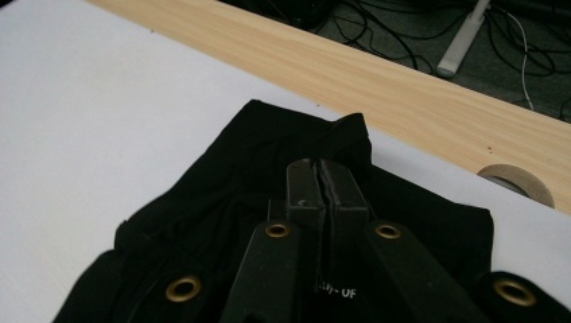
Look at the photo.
1. Find the depth of pixel 170,58. I need it in centimetres.
around 27.7 cm
2. Guess how far pixel 376,284 is from the lens. I need it in centimetres.
around 6.3 cm
3. Could you tell me how far apart pixel 104,146 and pixel 563,154 really are, in centimetres?
around 34.8 cm
4. Is the camera more than 48 cm away from pixel 129,49? Return a boolean.
false
5. the depth at pixel 480,255, in centimetres?
around 15.9 cm
6. What depth does the camera see pixel 104,146 at, in centimetres?
around 23.0 cm
